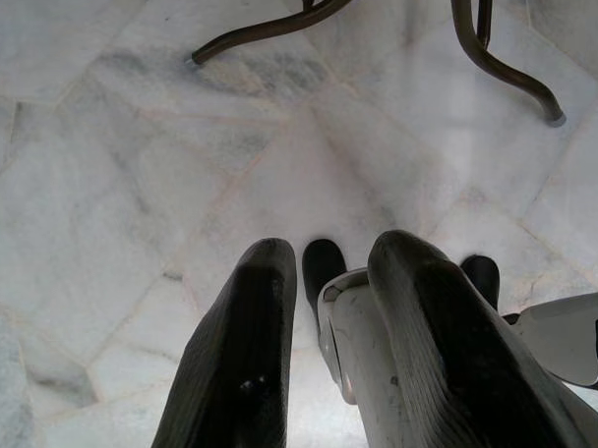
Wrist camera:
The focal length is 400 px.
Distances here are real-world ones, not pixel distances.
Q: how far apart pixel (321, 419) and pixel (32, 243)
A: 22.0 in
Q: How far would I have to move to get from pixel (12, 374) to pixel (502, 192) in a straight line?
A: 34.3 in
Q: What depth would a depth sensor at the camera report for pixel (502, 192)?
A: 26.7 in
Q: How far away from the viewer does pixel (516, 276) sit?
A: 26.3 in
Q: depth of pixel (321, 419)
A: 25.4 in
Q: how far is it pixel (597, 99) to pixel (516, 276)
A: 13.8 in
Q: In this picture, how far from the camera is pixel (597, 99)?
A: 27.4 in
